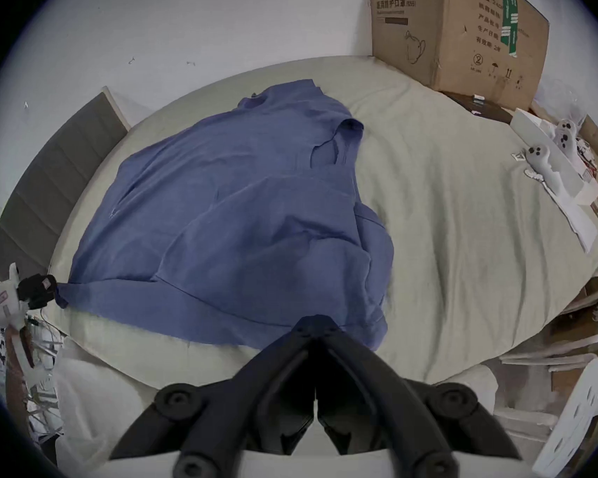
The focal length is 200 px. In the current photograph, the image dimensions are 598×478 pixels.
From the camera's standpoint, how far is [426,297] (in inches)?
5.59

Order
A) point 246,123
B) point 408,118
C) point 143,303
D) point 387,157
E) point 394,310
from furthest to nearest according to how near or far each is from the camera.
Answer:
point 246,123
point 408,118
point 387,157
point 143,303
point 394,310

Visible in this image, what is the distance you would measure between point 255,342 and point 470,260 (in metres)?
0.22

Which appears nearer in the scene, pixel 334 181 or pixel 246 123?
pixel 334 181

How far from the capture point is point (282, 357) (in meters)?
0.07

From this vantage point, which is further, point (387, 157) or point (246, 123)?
point (246, 123)

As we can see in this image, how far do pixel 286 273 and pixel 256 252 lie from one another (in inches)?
1.54

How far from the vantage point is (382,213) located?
19.3 cm

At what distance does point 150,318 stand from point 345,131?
0.36 m

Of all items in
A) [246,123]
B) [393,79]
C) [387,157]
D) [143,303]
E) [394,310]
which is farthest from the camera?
[393,79]

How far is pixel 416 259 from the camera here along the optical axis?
16.1 centimetres

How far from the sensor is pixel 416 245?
0.17 metres

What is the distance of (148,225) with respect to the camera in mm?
259

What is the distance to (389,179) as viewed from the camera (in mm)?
215

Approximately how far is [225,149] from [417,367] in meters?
0.39

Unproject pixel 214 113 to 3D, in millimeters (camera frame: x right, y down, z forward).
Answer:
(-237, -341, 446)

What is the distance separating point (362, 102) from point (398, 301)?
38.2 centimetres

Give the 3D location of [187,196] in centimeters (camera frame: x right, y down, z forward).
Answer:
(-17.0, -6.3, 26.9)

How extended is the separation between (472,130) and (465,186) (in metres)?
0.21

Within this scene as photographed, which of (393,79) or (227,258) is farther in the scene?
(393,79)

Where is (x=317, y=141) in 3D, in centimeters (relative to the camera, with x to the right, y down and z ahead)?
(2.6, -14.7, 27.6)

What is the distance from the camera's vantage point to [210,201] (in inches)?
9.84

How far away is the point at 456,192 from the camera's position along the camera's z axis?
18.8cm
